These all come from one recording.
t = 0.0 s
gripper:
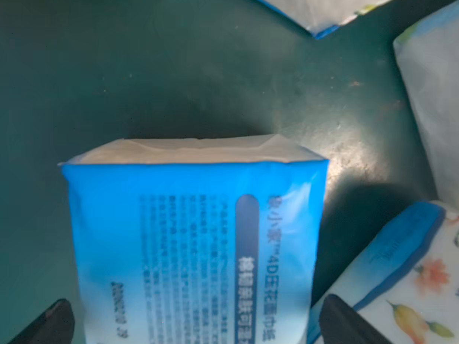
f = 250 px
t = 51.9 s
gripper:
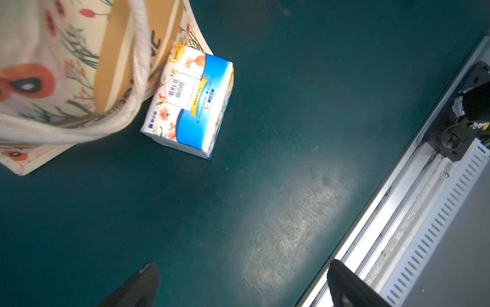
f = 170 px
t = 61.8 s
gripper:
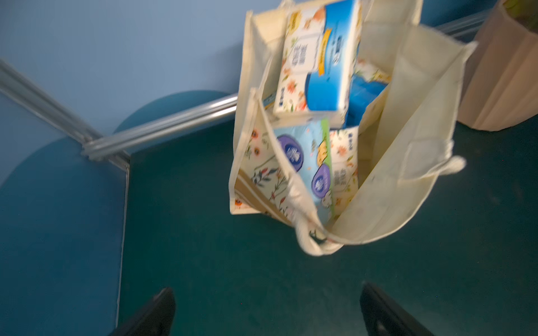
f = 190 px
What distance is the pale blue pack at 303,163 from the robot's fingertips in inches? 5.3
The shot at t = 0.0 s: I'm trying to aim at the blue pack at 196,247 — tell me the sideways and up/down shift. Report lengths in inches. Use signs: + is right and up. (0.0, 1.0)
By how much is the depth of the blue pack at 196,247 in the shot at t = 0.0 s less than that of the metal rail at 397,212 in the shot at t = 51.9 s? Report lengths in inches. 8.6
